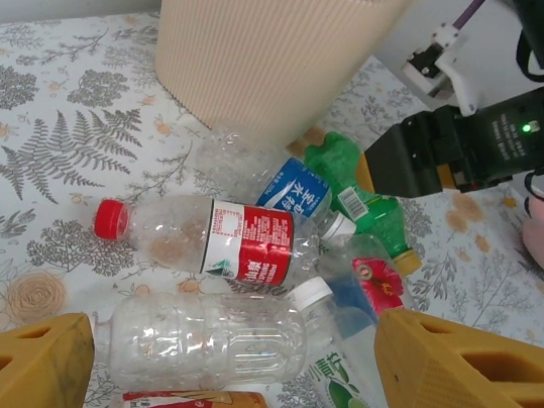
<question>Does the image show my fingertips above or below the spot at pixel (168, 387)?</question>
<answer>above</answer>
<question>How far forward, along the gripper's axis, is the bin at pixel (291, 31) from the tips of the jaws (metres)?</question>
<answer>0.283</answer>
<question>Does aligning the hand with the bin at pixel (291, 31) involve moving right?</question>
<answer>yes</answer>
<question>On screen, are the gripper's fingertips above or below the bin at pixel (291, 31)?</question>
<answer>below</answer>
